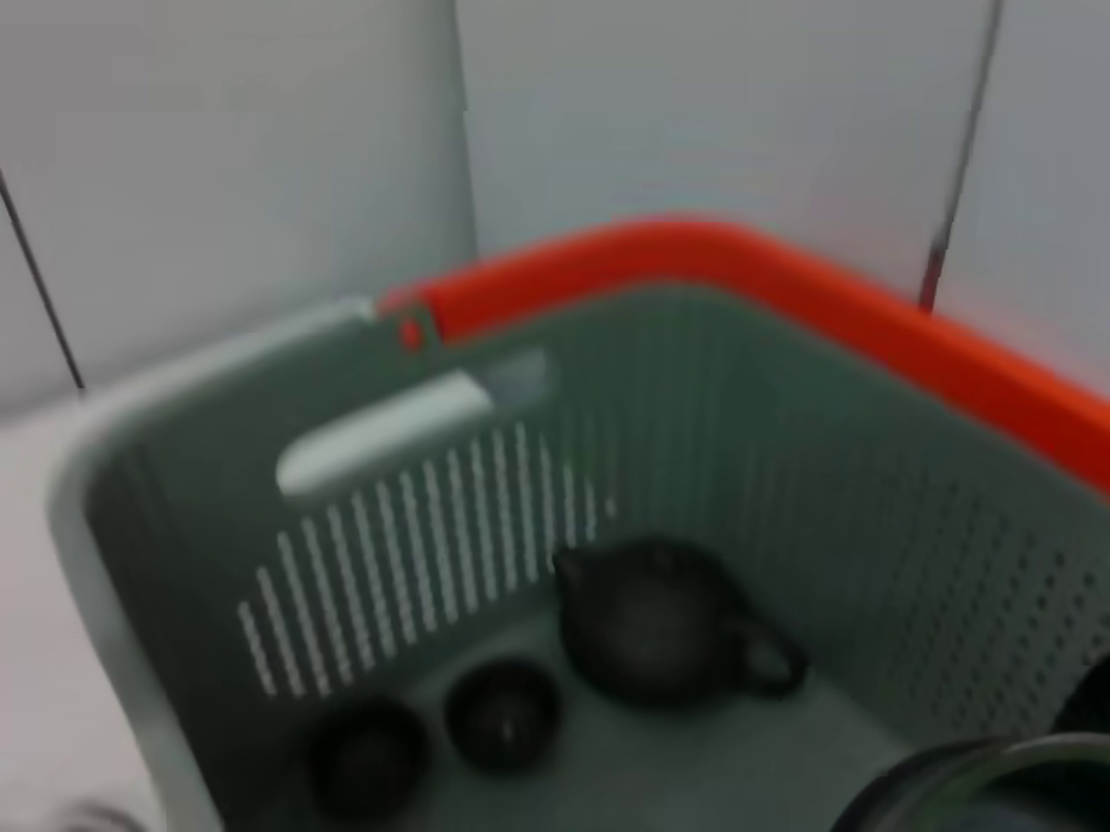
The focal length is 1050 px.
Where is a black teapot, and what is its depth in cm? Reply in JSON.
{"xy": [661, 628], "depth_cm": 43.1}
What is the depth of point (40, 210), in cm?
60.6
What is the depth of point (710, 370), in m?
0.413
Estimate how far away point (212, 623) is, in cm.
36.4
